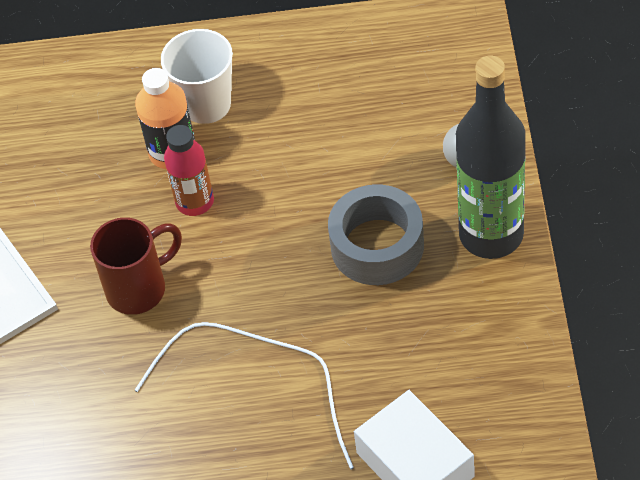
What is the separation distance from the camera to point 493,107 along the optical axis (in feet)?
6.323

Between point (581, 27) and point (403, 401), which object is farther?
point (581, 27)

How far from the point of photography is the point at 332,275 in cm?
212.6

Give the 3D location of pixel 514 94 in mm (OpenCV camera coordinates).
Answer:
(240, -180, 2256)

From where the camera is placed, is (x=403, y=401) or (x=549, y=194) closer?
(x=403, y=401)

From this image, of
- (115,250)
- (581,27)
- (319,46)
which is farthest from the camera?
(581,27)

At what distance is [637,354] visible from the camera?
274.7cm

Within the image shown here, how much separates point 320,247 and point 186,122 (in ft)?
0.729

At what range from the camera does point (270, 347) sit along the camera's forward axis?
2.077 meters

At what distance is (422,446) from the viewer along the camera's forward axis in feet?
6.338

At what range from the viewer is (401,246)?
6.834 feet

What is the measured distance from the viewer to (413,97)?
226.7cm

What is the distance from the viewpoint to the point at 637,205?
2.901 meters

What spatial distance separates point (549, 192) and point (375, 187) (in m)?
0.852

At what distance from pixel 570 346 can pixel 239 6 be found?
1347mm

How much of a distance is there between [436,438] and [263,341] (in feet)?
0.841

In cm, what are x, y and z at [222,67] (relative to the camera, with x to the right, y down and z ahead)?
(-12.1, -21.4, 226.2)
